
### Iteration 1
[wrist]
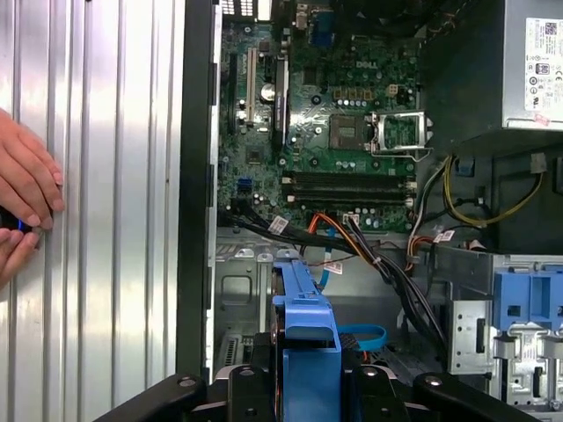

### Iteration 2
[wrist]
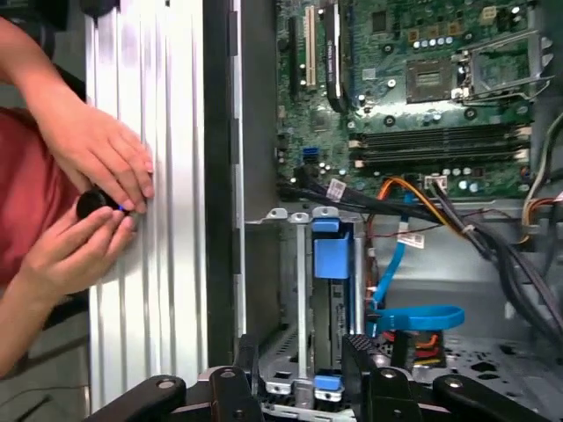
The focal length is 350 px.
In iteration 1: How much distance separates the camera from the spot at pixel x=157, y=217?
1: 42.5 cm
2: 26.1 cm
1: 42.5 cm


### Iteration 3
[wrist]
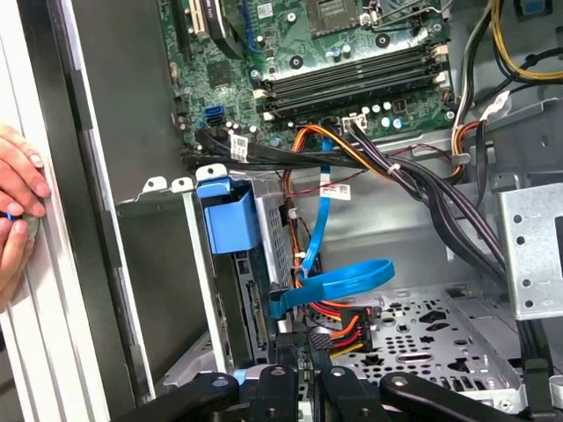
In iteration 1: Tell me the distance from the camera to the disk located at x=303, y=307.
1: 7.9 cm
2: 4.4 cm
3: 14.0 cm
3: 14.0 cm

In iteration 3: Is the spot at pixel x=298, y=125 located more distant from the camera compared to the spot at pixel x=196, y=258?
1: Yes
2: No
1: Yes

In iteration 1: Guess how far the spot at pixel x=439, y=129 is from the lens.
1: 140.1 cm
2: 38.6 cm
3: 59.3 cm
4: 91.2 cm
2: 38.6 cm

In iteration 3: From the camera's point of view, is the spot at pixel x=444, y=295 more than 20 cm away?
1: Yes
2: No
1: Yes

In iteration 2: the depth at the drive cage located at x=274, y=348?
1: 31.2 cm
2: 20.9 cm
1: 31.2 cm

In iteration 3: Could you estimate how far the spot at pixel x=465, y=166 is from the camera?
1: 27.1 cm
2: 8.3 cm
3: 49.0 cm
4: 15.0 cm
1: 27.1 cm

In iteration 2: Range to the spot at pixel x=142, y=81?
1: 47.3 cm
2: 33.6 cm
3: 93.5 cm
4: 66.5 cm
1: 47.3 cm

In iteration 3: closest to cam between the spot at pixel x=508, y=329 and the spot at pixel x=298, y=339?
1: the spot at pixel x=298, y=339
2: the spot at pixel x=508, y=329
1: the spot at pixel x=298, y=339

